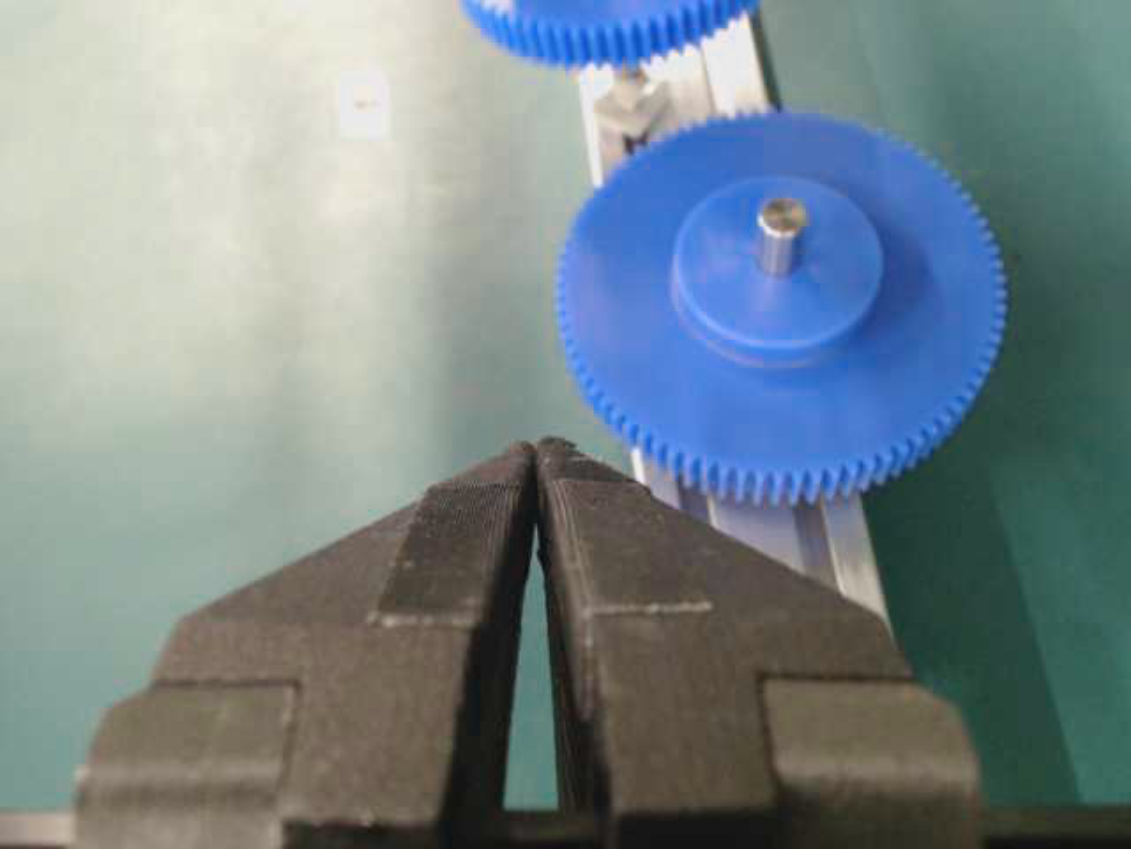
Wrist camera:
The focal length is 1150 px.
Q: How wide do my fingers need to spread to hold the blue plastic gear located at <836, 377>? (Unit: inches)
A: 4.7 inches.
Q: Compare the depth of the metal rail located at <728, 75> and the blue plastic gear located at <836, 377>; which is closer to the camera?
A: The blue plastic gear.
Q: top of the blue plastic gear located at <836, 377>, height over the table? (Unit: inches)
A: 2.4 inches.
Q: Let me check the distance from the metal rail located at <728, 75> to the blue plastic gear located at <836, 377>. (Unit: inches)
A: 5.4 inches.
